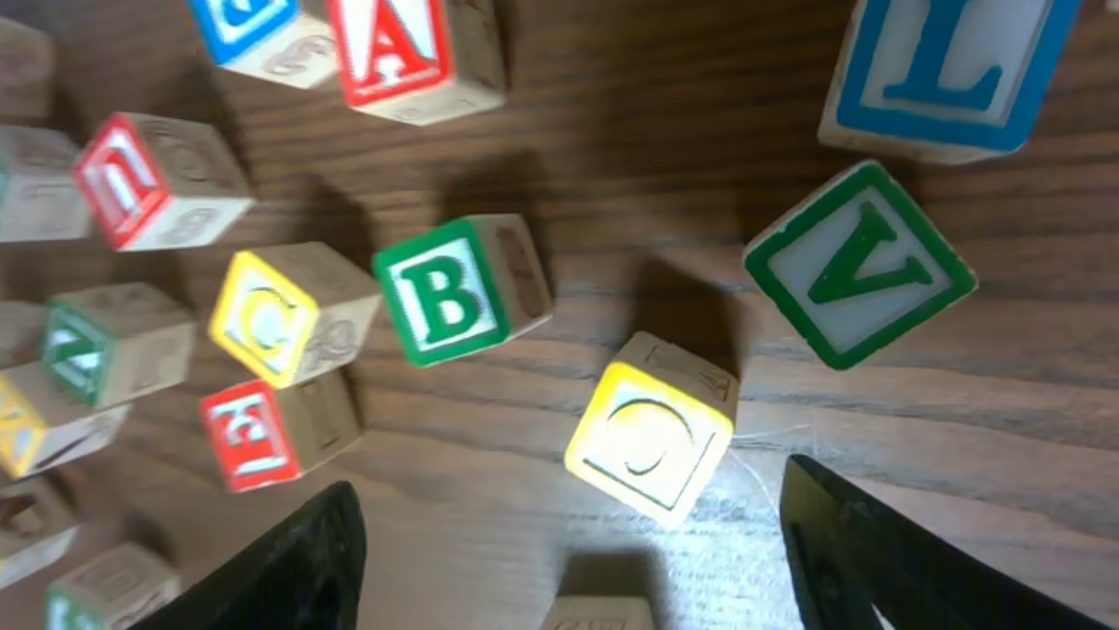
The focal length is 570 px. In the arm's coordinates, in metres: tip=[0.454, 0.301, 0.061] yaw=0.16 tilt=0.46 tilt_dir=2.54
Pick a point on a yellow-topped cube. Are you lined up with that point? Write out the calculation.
Yellow-topped cube: pixel (651, 434)
Where the gripper would land: (605, 452)
Offset right in the image ≈ 0.011 m
Offset up in the image ≈ 0.005 m
Image right, in the arm's axes = (cos(yaw), sin(yaw)) = (cos(0.16), sin(0.16)) = (0.987, 0.159)
Image up, in the arm's axes = (-sin(yaw), cos(yaw)) = (-0.159, 0.987)
Move = offset right × image right + offset up × image up = 0.011 × (0.987, 0.159) + 0.005 × (-0.159, 0.987) = (0.010, 0.007) m
Goal = tip + move = (0.454, 0.301) + (0.010, 0.007) = (0.464, 0.308) m
Distance to move = √(0.010² + 0.007²) = 0.012 m
Lined up (within 0.02 m)? 0.012 < 0.02, so yes
